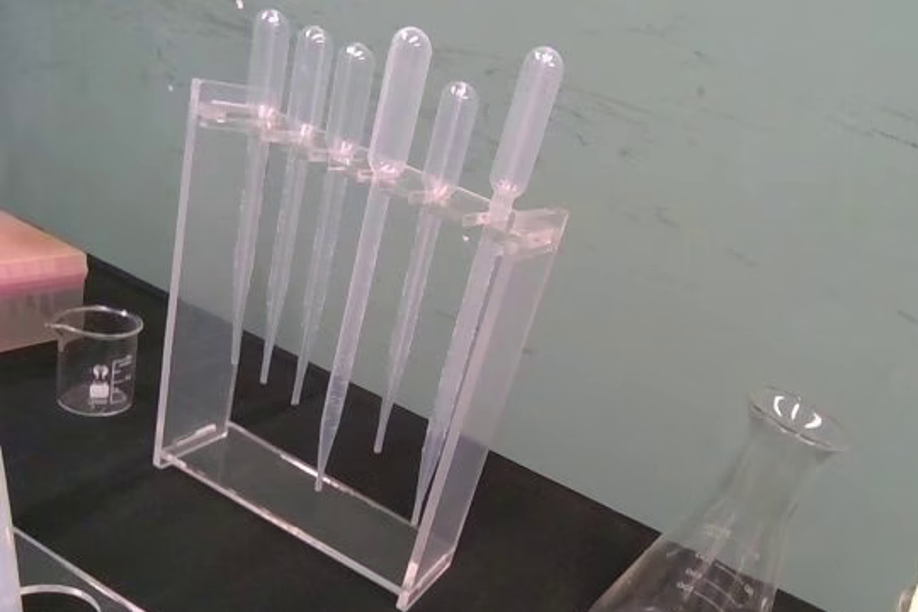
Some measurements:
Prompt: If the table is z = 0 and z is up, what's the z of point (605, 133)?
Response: ~0.197m

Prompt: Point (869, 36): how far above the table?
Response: ~0.334m

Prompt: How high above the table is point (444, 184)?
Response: ~0.186m

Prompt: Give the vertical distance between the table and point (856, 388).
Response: ~0.073m

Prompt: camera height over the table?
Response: ~0.236m

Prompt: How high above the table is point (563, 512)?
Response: ~0.000m

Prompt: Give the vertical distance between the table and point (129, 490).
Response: ~0.000m

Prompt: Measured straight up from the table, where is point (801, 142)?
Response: ~0.246m

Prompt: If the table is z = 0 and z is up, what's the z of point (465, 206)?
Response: ~0.180m

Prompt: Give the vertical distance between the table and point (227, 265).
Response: ~0.109m

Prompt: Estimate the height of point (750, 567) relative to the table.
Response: ~0.086m

